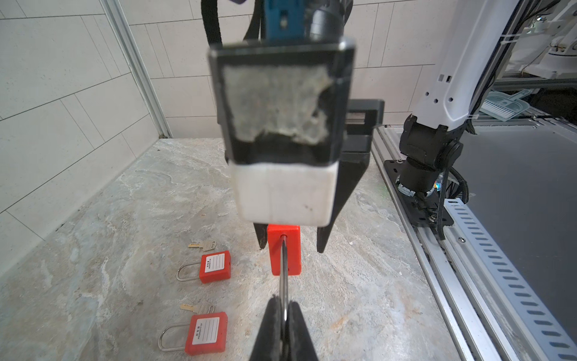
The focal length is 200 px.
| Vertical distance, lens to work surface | 12 in. |
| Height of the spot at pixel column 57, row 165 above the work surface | 3 in. |
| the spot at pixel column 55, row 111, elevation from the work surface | 7 in. |
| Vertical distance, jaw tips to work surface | 8 in. |
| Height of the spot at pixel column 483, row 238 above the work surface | 0 in. |
